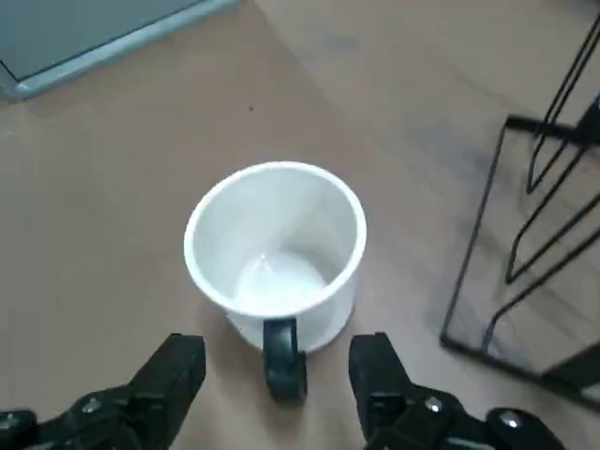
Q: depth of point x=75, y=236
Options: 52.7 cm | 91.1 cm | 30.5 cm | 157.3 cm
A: 30.5 cm
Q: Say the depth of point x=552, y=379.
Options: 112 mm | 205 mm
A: 205 mm
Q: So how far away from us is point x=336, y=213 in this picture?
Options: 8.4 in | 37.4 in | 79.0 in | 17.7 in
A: 8.4 in
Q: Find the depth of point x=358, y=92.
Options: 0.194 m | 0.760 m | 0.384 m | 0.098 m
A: 0.384 m
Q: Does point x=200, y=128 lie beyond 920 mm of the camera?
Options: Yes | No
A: No
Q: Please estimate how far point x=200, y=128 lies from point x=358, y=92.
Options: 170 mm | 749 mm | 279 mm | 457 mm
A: 170 mm
